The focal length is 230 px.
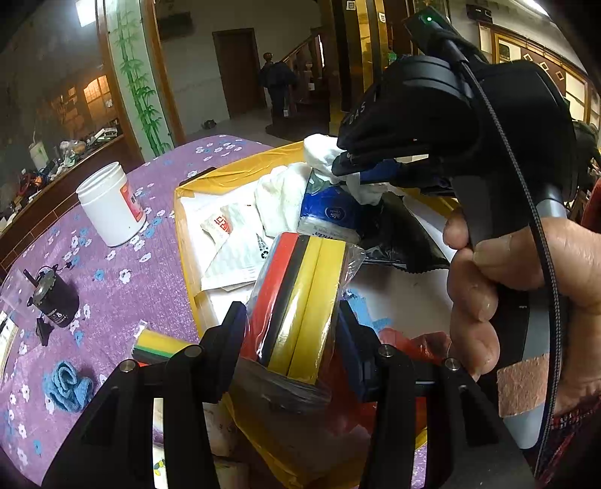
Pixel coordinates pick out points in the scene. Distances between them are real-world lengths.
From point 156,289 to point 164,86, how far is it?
114.3 centimetres

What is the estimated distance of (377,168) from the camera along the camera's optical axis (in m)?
0.17

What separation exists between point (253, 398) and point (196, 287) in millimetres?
93

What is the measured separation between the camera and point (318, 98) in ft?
8.57

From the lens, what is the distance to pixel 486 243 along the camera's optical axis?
0.06 metres

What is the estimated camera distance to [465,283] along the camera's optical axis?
0.227 ft

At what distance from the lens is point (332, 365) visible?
10.6 cm

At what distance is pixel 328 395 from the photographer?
3.85 inches

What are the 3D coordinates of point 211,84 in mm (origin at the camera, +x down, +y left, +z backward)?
(-3092, 1474, -3477)

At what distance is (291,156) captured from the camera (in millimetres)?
309

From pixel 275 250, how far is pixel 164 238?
0.703 ft

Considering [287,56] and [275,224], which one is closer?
[275,224]

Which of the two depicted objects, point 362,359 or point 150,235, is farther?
point 150,235

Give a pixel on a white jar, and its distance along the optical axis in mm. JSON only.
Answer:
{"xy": [111, 203], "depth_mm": 246}

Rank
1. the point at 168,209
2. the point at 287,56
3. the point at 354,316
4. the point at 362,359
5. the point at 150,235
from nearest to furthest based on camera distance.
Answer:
the point at 362,359, the point at 354,316, the point at 150,235, the point at 168,209, the point at 287,56

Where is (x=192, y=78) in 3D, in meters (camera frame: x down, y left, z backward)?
(-3.084, 1.752, -3.169)

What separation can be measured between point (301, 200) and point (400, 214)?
89 mm

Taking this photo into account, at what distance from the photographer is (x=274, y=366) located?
0.10 meters
